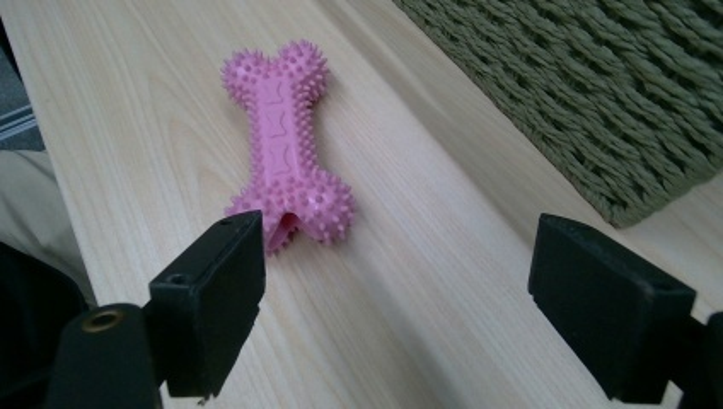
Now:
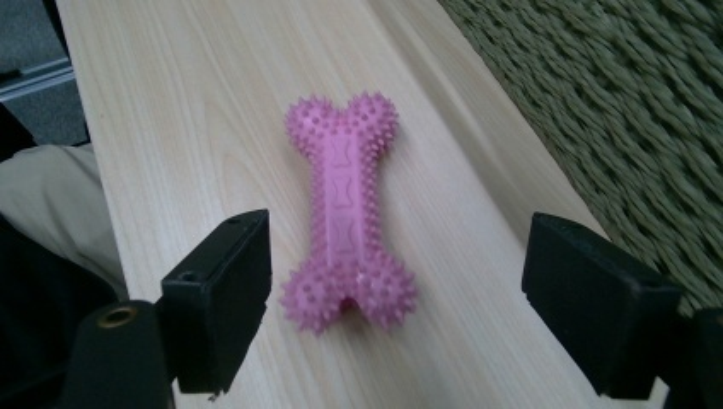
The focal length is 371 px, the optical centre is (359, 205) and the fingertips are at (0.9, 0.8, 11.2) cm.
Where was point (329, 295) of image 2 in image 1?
[269, 210]
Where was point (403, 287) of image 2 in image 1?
[338, 194]
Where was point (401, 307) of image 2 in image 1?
[338, 213]
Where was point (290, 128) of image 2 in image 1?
[226, 80]
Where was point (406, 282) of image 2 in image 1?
[342, 191]
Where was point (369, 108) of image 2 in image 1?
[297, 52]
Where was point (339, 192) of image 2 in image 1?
[274, 124]
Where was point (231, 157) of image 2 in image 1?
[176, 122]
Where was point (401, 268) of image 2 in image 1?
[336, 181]
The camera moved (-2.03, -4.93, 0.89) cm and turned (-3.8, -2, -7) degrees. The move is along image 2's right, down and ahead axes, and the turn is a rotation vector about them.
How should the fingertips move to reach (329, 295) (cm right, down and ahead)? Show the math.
In image 1: (269, 210)
Lens distortion: small
Corrected for the turn = (269, 210) rotated by (3.8, 2, 7) degrees = (284, 175)
Disparity in y = 175 − 295 = -120 px
Pixels from centre = 175 − 205 = -30 px
Depth = (focal length × move down − pixels from centre × move ahead) ÷ disparity = (371 × (-4.93) − (-30) × 0.89) ÷ (-120) = (-1829.03 − (-26.7)) ÷ (-120) = -1802.33 ÷ (-120) = 15.0 cm
Right of the camera = (x − centre x) × depth ÷ focal length = (329 − 359) × 15.0 ÷ 371 = -1.2 cm
Down from the camera = (y − centre y) × depth ÷ focal length = (295 − 205) × 15.0 ÷ 371 = 3.6 cm
Offset = (right, down, depth) − fingertips = (-1.2, 3.6, 15.0) − (0.9, 0.8, 11.2) = (-2.1, 2.8, 3.8) cm
Between the fingers? no
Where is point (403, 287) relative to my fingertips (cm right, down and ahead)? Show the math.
In image 1: (338, 194)
Lens distortion: small
Corrected for the turn = (338, 194) rotated by (3.8, 2, 7) degrees = (354, 168)
Disparity in y = 168 − 287 = -119 px
Pixels from centre = 168 − 205 = -37 px
Depth = (focal length × move down − pixels from centre × move ahead) ÷ disparity = (371 × (-4.93) − (-37) × 0.89) ÷ (-119) = (-1829.03 − (-32.93)) ÷ (-119) = -1796.1 ÷ (-119) = 15.1 cm
Right of the camera = (x − centre x) × depth ÷ focal length = (403 − 359) × 15.1 ÷ 371 = 1.8 cm
Down from the camera = (y − centre y) × depth ÷ focal length = (287 − 205) × 15.1 ÷ 371 = 3.3 cm
Offset = (right, down, depth) − fingertips = (1.8, 3.3, 15.1) − (0.9, 0.8, 11.2) = (0.9, 2.5, 3.9) cm
Between the fingers? no
